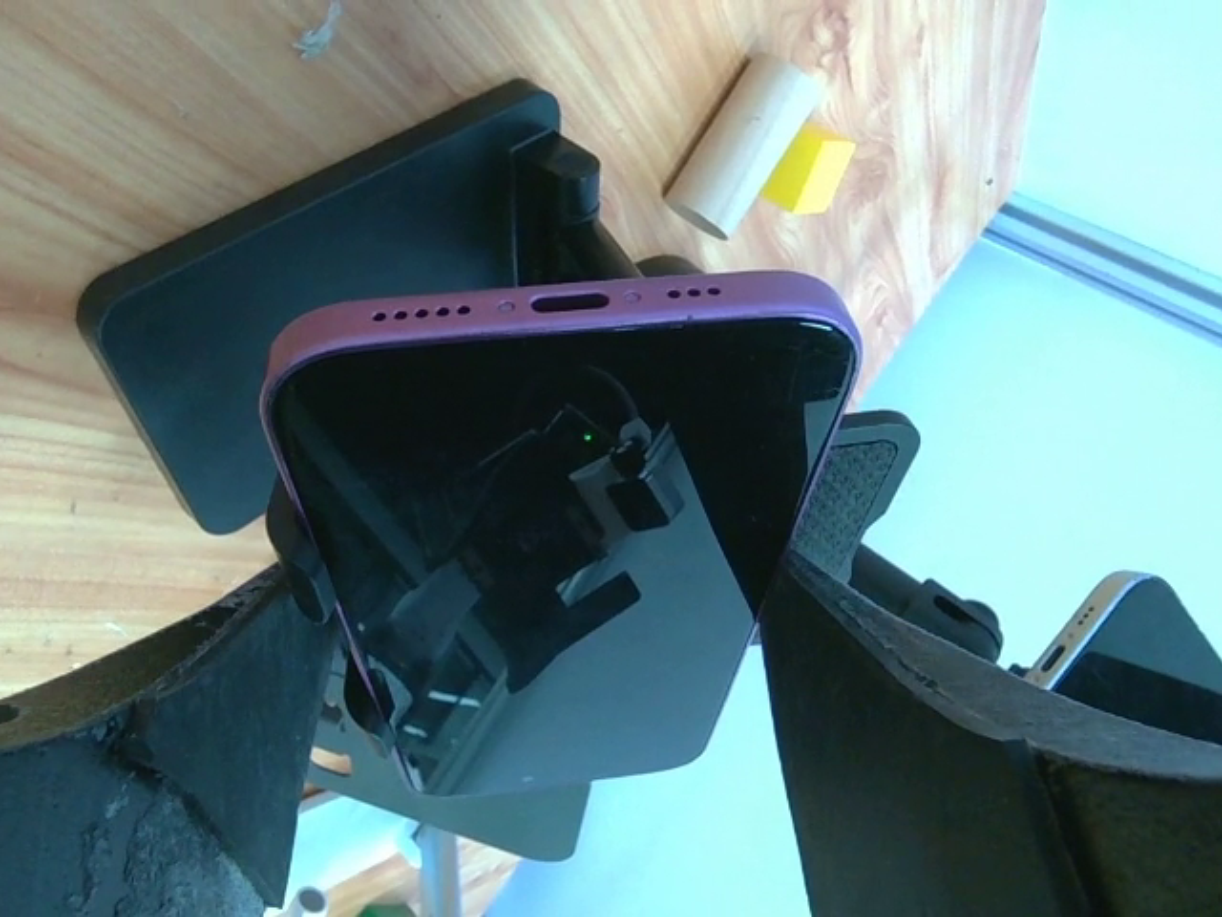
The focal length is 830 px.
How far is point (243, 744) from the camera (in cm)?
10.1
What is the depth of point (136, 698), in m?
0.08
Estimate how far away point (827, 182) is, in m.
0.29
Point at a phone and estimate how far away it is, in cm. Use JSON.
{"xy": [550, 444], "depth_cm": 10.2}
